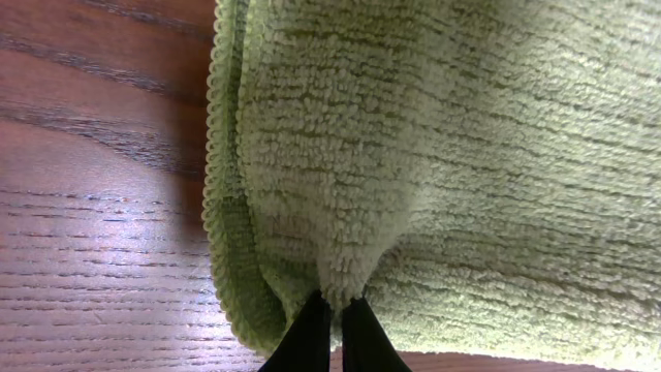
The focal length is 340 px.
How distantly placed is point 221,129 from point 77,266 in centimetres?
5.2

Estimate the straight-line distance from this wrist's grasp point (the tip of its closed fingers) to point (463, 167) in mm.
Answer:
55

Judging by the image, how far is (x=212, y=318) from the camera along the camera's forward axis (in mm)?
100

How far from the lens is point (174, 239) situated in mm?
90

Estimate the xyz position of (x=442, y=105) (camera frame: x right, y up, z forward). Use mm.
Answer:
(29, 21, 89)

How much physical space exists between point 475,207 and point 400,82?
46 millimetres

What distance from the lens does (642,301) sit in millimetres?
125

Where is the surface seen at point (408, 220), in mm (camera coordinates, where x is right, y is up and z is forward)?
(22, -10, 97)

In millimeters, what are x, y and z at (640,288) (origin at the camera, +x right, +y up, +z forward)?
(114, -38, 123)

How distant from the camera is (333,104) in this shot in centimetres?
8.0

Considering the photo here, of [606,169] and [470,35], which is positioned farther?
[606,169]

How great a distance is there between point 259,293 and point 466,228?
0.212 feet

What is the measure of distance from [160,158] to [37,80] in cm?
2.8

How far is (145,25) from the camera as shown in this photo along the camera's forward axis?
0.238ft

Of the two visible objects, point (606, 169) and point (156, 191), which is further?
point (606, 169)

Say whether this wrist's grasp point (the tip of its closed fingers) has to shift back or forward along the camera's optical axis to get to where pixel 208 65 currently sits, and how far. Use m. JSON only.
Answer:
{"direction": "back", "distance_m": 0.017}

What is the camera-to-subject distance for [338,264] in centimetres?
8.4

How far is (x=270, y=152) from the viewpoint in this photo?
8.0cm

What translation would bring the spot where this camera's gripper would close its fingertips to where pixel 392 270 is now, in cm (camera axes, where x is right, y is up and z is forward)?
(1.9, 0.9, 0.6)

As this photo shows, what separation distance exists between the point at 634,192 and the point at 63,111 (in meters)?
0.17

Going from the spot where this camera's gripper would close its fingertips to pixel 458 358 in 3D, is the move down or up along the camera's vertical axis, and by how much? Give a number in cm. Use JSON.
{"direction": "down", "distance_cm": 3.4}

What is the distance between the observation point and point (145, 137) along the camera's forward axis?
0.262 ft

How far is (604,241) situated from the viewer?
0.12 metres

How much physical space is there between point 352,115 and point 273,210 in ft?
0.10
